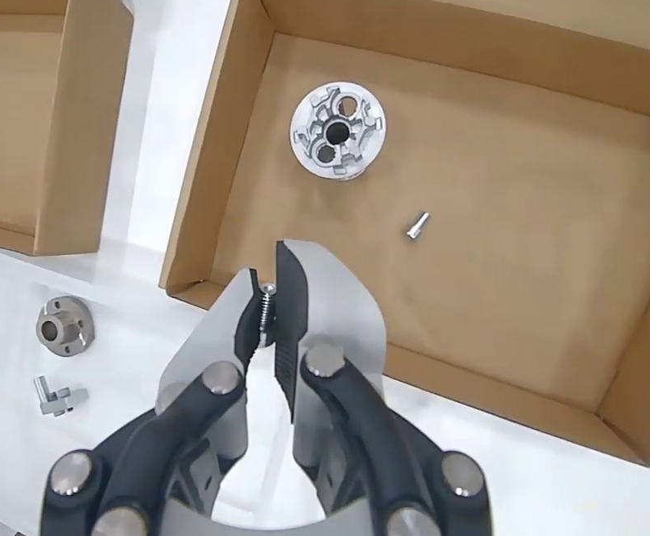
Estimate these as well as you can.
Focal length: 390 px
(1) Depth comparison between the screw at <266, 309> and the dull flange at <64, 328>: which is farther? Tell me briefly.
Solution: Farther: the dull flange
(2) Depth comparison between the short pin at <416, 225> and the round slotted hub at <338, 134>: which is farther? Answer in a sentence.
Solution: The short pin is the more distant one.
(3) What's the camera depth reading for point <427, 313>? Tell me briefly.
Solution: Approximately 304 millimeters.
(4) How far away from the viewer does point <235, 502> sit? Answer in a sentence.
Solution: It's roughly 344 millimeters from the lens.
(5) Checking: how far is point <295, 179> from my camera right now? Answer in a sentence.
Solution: I'd say 309 millimeters.
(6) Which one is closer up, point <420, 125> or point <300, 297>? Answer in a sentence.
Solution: That's point <300, 297>.
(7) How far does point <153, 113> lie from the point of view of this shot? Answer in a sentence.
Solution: It's 324 millimeters away.
